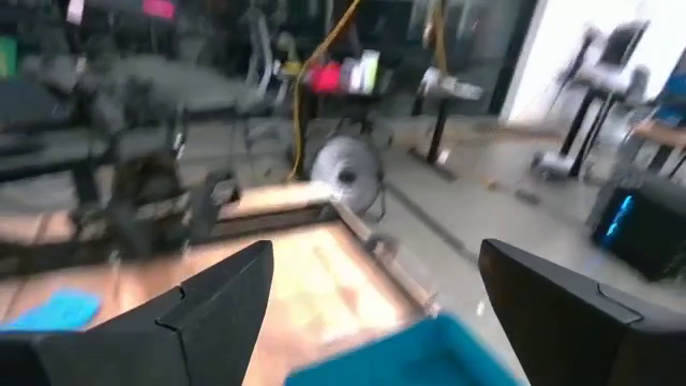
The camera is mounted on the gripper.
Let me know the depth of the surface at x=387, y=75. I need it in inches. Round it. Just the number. 105
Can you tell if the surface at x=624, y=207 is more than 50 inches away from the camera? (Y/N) Y
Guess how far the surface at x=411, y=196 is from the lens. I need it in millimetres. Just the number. 2767
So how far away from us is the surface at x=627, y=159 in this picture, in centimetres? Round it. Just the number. 255
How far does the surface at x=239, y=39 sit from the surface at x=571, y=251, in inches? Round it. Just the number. 128
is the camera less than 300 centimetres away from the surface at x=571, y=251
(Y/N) Y
